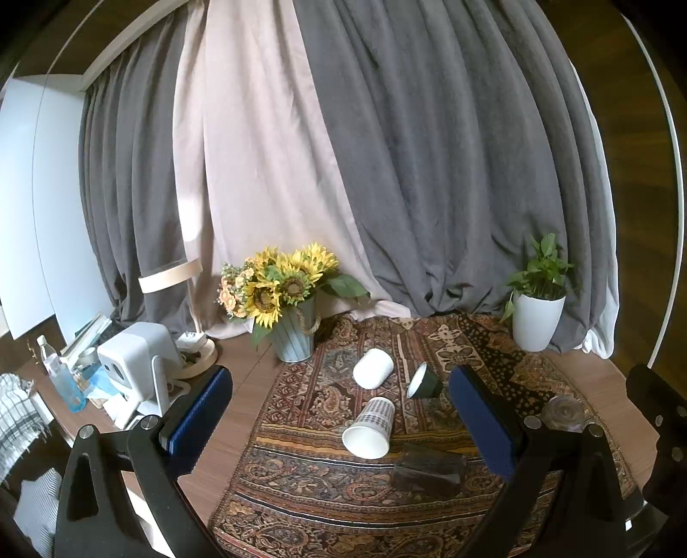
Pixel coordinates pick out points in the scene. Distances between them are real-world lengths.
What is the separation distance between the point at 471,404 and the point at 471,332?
65.2cm

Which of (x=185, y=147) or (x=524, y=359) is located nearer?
(x=524, y=359)

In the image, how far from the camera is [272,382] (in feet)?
1.85

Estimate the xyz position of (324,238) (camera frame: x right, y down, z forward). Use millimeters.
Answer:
(-39, -129, 647)

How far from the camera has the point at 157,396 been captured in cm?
41.9

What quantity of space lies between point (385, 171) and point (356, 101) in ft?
0.60

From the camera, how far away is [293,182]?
0.60 m

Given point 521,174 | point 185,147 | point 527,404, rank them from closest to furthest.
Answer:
1. point 527,404
2. point 521,174
3. point 185,147

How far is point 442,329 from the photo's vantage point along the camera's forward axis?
698mm

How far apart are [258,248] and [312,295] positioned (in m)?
0.20

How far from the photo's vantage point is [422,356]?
1.955ft

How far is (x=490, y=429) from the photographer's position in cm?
7.0

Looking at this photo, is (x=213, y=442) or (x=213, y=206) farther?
(x=213, y=206)

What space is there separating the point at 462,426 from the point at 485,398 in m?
0.39

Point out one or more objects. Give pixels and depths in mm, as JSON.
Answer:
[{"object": "checked paper cup", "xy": [370, 427], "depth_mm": 341}, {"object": "patterned rug", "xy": [326, 485], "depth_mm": 313}]

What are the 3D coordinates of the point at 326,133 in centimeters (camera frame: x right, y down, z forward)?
(-3.6, -41.5, 60.5)

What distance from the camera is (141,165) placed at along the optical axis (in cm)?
59.5

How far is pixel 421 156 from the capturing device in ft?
1.71
